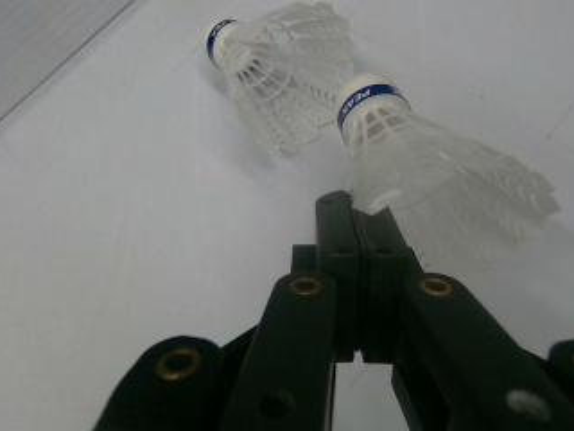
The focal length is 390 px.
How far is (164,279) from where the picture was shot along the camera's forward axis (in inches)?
7.22

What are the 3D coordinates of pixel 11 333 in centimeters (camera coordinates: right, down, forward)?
(-13.0, 5.6, 19.4)

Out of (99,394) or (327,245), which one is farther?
(99,394)

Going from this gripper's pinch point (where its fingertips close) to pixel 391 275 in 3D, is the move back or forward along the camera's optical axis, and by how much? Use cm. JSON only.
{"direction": "back", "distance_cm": 3.2}

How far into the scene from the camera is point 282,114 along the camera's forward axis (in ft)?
0.65

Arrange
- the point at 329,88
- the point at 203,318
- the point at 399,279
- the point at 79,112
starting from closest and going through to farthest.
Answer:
the point at 399,279 → the point at 203,318 → the point at 329,88 → the point at 79,112

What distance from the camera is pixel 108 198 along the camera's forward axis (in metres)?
0.21

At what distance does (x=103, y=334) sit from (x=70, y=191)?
80 millimetres

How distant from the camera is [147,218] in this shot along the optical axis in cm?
19.6

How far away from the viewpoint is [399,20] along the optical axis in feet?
0.65

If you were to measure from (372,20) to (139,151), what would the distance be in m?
0.14

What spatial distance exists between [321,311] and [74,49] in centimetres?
25.6

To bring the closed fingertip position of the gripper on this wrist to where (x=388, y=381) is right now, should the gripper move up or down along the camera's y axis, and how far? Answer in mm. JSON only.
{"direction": "down", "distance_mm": 56}

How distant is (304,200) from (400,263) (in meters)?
0.10

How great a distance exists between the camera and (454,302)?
67mm

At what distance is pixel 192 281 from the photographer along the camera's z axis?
0.588ft

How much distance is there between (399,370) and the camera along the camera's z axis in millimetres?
76

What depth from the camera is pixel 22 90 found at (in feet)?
0.81

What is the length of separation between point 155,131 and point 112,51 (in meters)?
0.07

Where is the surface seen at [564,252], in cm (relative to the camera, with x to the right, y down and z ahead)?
(10.9, 1.4, 14.4)

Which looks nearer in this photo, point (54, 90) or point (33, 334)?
point (33, 334)

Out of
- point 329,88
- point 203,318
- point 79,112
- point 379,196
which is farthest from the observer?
point 79,112

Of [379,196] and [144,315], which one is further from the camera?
[144,315]

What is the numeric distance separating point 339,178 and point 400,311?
11.0 cm

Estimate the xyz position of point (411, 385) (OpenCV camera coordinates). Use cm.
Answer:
(2.3, 3.1, 6.9)

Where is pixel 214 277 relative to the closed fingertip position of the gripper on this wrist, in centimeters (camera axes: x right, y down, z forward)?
(-5.0, 2.1, 6.6)

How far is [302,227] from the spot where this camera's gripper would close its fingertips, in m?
0.06
